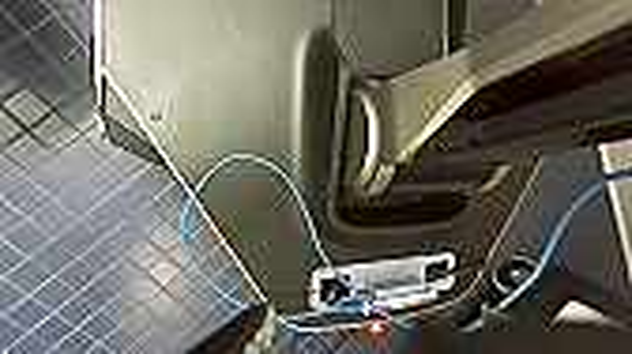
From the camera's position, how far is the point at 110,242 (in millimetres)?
615

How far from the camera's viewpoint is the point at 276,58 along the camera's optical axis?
350 millimetres

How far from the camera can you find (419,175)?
336 millimetres

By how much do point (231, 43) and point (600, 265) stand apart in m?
1.358

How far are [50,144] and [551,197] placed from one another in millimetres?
1136

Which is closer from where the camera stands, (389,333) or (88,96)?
(88,96)

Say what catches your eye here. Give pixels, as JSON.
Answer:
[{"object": "blue cable", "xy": [208, 175]}]

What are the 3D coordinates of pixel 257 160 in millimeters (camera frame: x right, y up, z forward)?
(-55, 27, 348)

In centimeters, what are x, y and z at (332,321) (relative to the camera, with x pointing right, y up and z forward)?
(2.6, -16.7, 41.3)

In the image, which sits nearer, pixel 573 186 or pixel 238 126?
pixel 238 126

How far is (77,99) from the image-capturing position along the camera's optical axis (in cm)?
54.2

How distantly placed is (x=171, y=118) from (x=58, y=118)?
1.160ft

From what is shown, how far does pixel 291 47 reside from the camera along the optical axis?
35.4 centimetres

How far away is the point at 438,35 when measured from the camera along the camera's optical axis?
454 mm

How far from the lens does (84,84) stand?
540 millimetres

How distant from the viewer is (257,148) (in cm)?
35.4

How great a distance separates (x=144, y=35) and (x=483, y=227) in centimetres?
48.0
